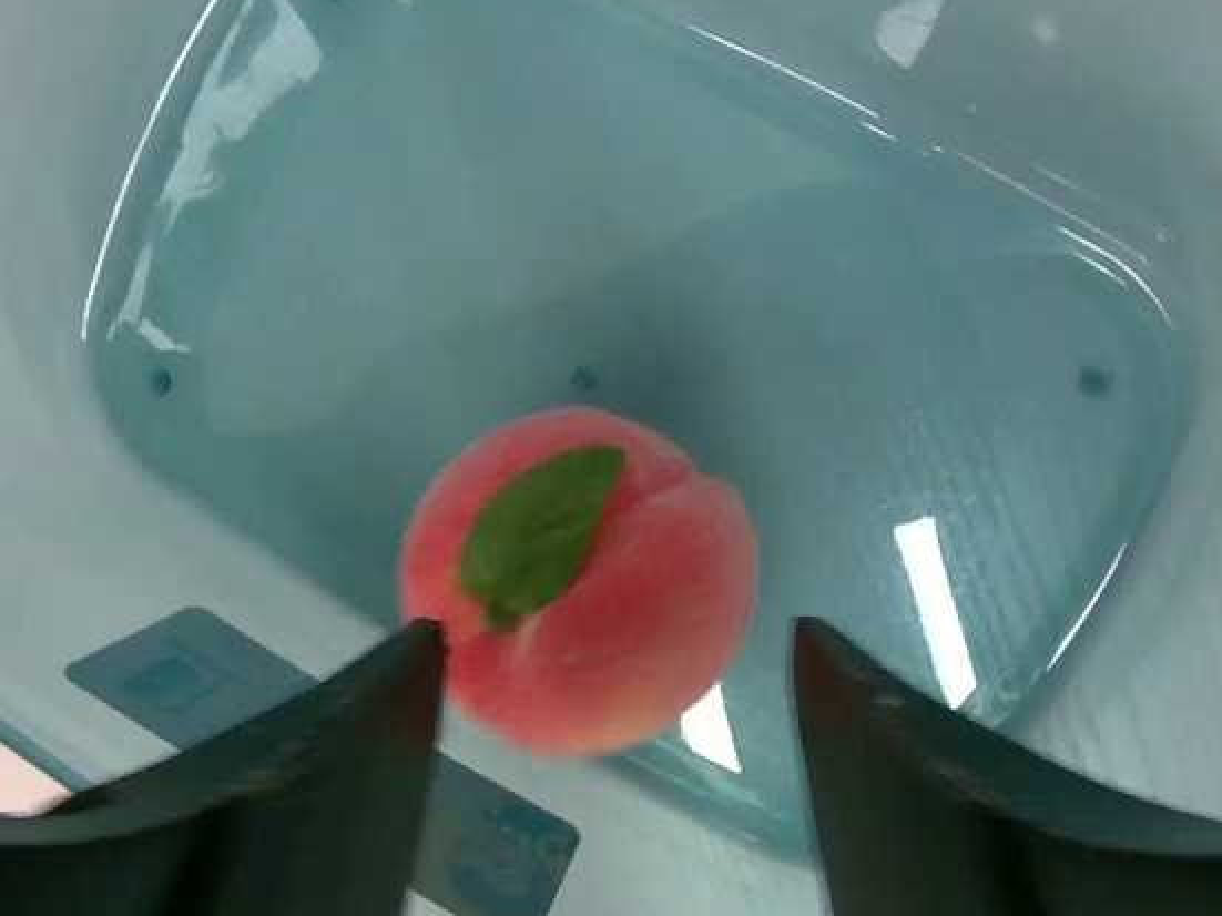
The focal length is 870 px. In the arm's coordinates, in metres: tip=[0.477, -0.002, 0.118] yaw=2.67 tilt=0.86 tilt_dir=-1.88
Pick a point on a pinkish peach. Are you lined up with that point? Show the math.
Pinkish peach: pixel (582, 579)
Where the gripper would land if lowered straight down: (624, 627)
Error right in the picture ≈ -0.008 m
Error up in the picture ≈ 0.008 m
Picture right, in the arm's axes = (cos(yaw), sin(yaw)) = (cos(2.67), sin(2.67)) = (-0.891, 0.454)
Picture up, in the arm's axes = (-sin(yaw), cos(yaw)) = (-0.454, -0.891)
Move = error right × picture right + error up × picture up = -0.008 × (-0.891, 0.454) + 0.008 × (-0.454, -0.891) = (0.003, -0.011) m
Goal = tip + move = (0.477, -0.002) + (0.003, -0.011) = (0.480, -0.013) m
Length of the move = √(0.003² + (-0.011)²) = 0.011 m
Lined up (within 0.02 m)? 0.011 < 0.02, so yes
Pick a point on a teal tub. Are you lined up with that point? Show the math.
Teal tub: pixel (861, 309)
Where the gripper would land if lowered straight down: (624, 627)
Error right in the picture ≈ 0.047 m
Error up in the picture ≈ 0.073 m
Picture right, in the arm's axes = (cos(yaw), sin(yaw)) = (cos(2.67), sin(2.67)) = (-0.891, 0.454)
Picture up, in the arm's axes = (-sin(yaw), cos(yaw)) = (-0.454, -0.891)
Move = error right × picture right + error up × picture up = 0.047 × (-0.891, 0.454) + 0.073 × (-0.454, -0.891) = (-0.075, -0.044) m
Goal = tip + move = (0.477, -0.002) + (-0.075, -0.044) = (0.402, -0.046) m
Length of the move = √((-0.075)² + (-0.044)²) = 0.087 m
Lined up (within 0.02 m)? 0.087 ≥ 0.02, so no
